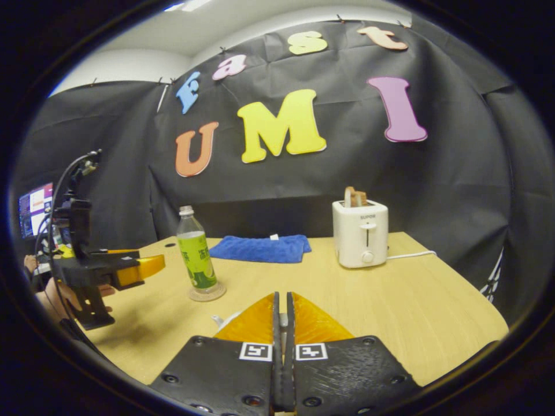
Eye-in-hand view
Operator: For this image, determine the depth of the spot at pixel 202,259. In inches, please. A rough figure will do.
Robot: approx. 13 in
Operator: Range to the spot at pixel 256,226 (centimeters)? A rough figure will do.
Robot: approx. 85 cm
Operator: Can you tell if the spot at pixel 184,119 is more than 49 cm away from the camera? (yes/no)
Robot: yes
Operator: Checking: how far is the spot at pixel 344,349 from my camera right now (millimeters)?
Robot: approx. 57 mm
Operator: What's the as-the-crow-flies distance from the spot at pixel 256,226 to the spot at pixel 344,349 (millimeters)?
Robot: approx. 802 mm
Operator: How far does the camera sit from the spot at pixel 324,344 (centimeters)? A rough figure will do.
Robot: approx. 6 cm
